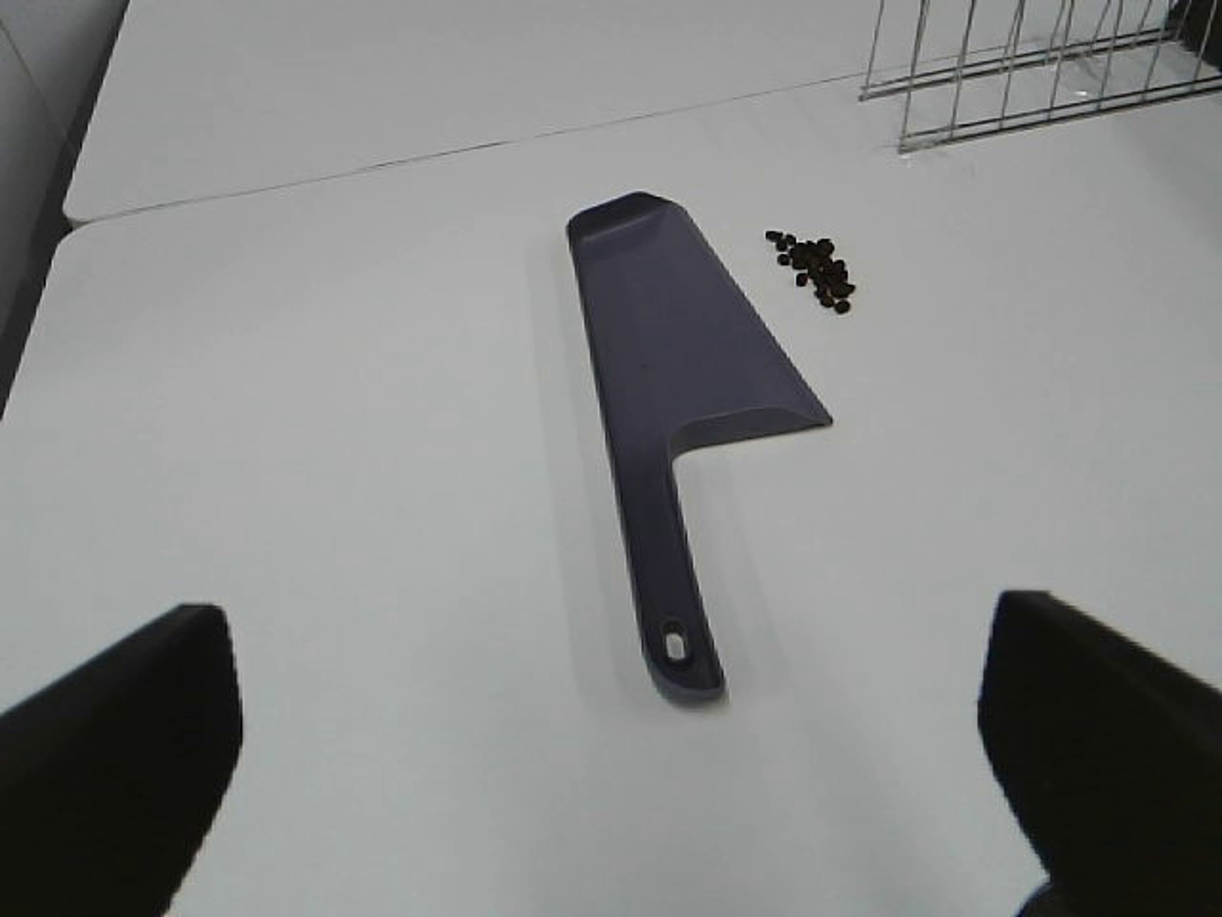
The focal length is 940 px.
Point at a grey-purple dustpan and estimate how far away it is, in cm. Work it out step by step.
Location: (680, 377)
Opposite edges: (609, 460), (831, 420)
Size in pixels = √((831 - 609)² + (460 - 420)²) = 226 px
Actual size ≈ 11.9 cm
Distance from the camera = focal length × actual size / size in pixels = 940 × 11.9 / 226 = 49.5 cm
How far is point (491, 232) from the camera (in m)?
0.630
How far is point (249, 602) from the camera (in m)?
0.450
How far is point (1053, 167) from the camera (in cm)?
62.9
